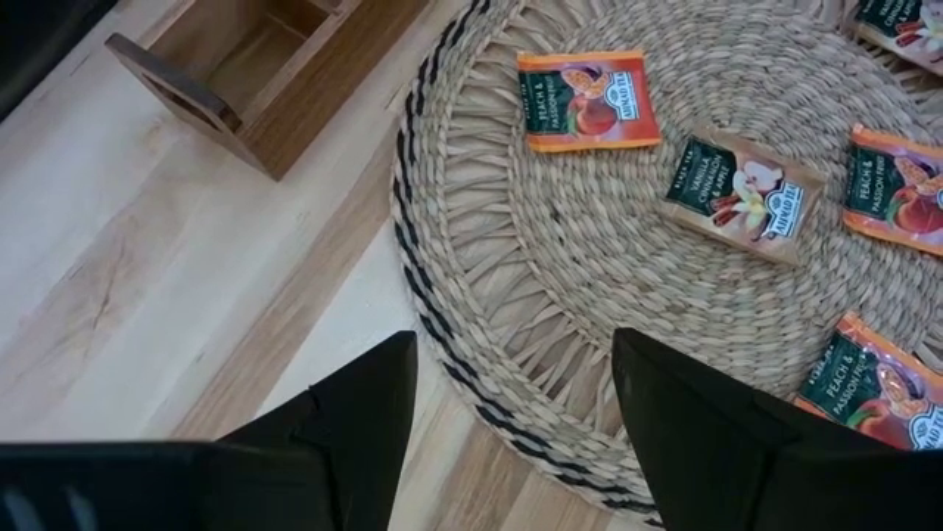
- Check whether the width of the orange tea sachet at (584, 89) is under 2 inches. Reply YES or NO.
- NO
- Please compute the straight-line distance between the wooden tray at (254, 65) and the orange tea sachet at (584, 89).
- Roughly 7.6 inches
